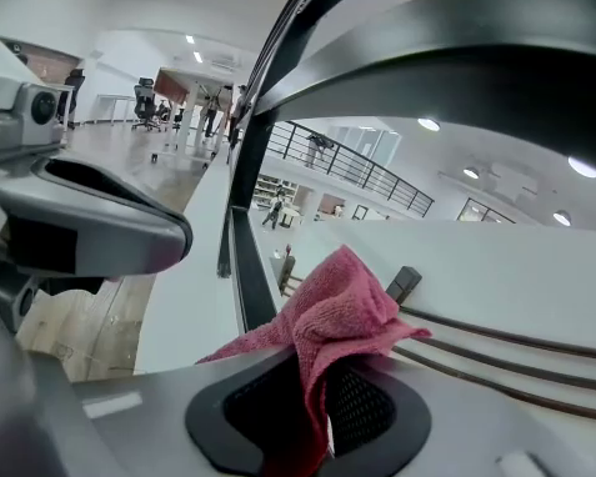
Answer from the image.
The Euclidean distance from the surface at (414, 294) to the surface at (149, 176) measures 198 cm.
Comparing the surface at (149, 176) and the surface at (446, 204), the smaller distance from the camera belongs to the surface at (149, 176).
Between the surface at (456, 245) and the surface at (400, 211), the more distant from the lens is the surface at (400, 211).
